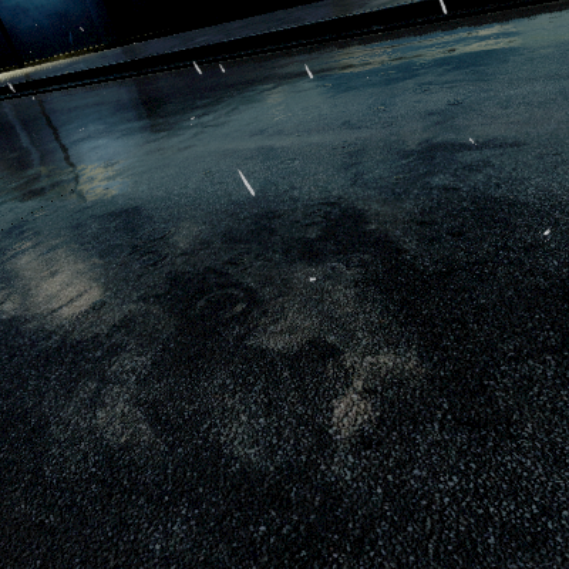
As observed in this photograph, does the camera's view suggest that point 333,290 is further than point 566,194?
No

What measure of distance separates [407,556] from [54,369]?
1.65 m

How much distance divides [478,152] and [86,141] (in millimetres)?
4938

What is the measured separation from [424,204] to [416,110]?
1871 millimetres

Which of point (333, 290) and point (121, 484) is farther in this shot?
point (333, 290)

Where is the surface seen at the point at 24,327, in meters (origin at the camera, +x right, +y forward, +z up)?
(-1.33, 2.34, -0.23)

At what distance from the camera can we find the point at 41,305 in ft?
8.25

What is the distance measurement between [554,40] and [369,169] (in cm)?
343

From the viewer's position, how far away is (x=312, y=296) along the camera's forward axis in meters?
2.02

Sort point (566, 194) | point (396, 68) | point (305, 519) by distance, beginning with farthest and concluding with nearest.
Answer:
point (396, 68) > point (566, 194) > point (305, 519)

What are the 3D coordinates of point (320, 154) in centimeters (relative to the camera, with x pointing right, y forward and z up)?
(28, 366, 96)

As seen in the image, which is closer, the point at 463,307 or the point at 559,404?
the point at 559,404

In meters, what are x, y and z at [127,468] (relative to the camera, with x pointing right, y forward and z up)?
(-0.51, 1.40, -0.60)

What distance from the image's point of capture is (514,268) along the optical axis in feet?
6.19

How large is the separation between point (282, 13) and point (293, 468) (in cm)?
1440

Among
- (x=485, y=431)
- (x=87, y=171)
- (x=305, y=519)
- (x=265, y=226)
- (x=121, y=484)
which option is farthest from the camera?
(x=87, y=171)

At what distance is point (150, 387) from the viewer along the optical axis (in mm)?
1722

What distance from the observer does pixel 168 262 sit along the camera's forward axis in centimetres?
263

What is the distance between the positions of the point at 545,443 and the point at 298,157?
2.96 metres

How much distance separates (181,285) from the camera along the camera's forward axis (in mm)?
2369

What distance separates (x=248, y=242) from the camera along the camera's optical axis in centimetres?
262

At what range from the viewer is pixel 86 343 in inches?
82.2

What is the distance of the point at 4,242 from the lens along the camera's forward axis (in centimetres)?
352
